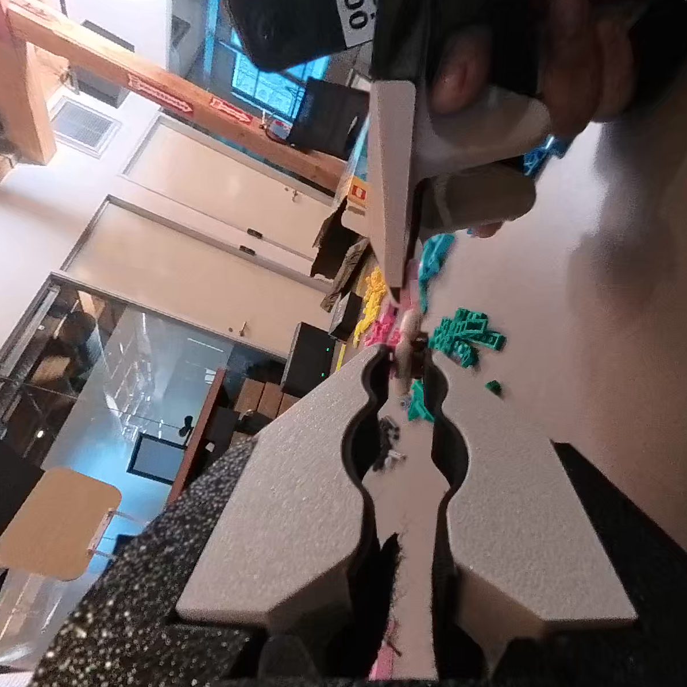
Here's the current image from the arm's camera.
**Question:** How much depth separates the pale disc near (408,346) from the spot at (194,17)? No need to be exact.
**Answer:** About 18 ft

**Question:** If I drew a straight line from the spot at (217,632) to the spot at (107,307), how long would it be? No need to be exact.
**Answer:** About 15 ft

**Question:** Of the two, the spot at (217,632) and the spot at (108,74), which one is farther back?
**Answer:** The spot at (108,74)

**Question:** In terms of depth, which comes first from the camera: the spot at (142,525) or the spot at (355,660)?
**Answer:** The spot at (355,660)

**Question:** The spot at (680,565) closer than the spot at (107,307)?
**Answer:** Yes

